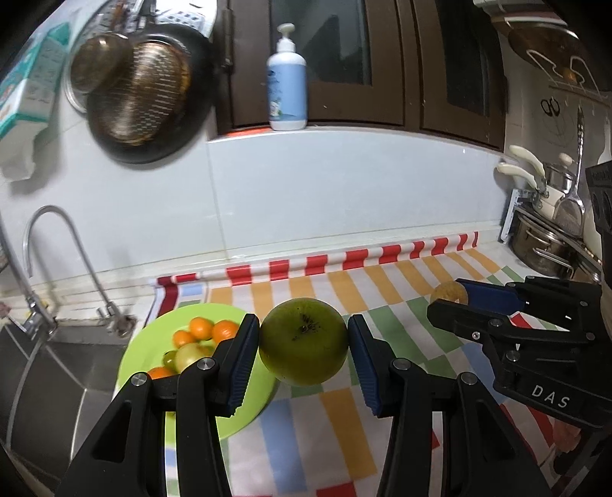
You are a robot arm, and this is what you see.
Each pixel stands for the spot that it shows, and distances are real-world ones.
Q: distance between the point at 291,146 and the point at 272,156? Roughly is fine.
3 cm
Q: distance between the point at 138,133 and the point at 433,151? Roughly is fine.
50 cm
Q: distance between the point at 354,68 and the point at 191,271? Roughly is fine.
48 cm
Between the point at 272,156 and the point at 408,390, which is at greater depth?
the point at 272,156
